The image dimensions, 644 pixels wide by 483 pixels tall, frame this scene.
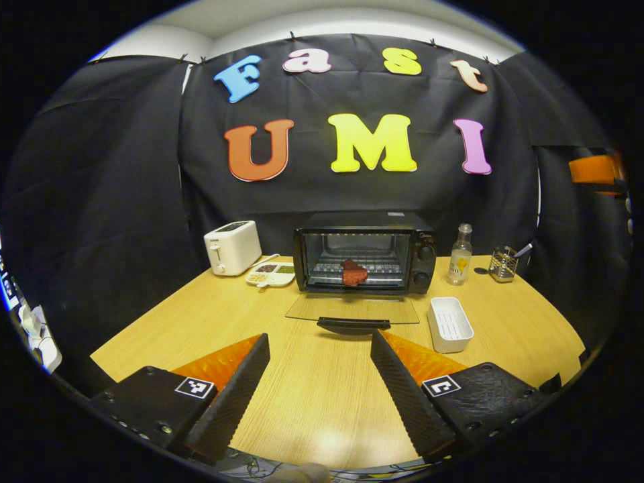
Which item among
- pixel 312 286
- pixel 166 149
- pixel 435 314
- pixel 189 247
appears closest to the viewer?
pixel 435 314

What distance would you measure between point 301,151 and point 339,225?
460 millimetres

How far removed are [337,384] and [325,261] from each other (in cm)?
40.3

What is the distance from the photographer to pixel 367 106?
675mm

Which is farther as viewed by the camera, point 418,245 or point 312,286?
point 312,286

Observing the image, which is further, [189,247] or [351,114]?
[189,247]

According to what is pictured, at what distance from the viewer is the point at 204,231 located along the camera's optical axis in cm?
87.5

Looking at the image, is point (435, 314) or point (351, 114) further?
point (351, 114)

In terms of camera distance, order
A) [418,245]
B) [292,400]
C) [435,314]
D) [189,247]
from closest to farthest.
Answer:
[292,400] < [435,314] < [418,245] < [189,247]

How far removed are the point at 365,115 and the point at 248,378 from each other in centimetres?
90.2

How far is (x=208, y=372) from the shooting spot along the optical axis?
7.9cm

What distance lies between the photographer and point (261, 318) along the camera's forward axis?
430mm

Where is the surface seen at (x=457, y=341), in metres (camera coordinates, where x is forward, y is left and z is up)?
(0.260, -0.220, -0.183)

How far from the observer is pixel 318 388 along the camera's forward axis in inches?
9.59

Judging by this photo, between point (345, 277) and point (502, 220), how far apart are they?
0.781m

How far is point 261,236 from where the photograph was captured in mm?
843

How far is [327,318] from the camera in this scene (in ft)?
1.196

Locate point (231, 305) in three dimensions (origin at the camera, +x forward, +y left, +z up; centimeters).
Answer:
(47.9, 22.7, -18.0)

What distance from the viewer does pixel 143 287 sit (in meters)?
0.626

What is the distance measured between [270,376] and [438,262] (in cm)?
62.9

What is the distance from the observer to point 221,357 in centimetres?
9.7

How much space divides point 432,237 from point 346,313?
26.2 cm

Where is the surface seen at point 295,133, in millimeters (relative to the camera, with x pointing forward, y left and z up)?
(737, 103, 479)
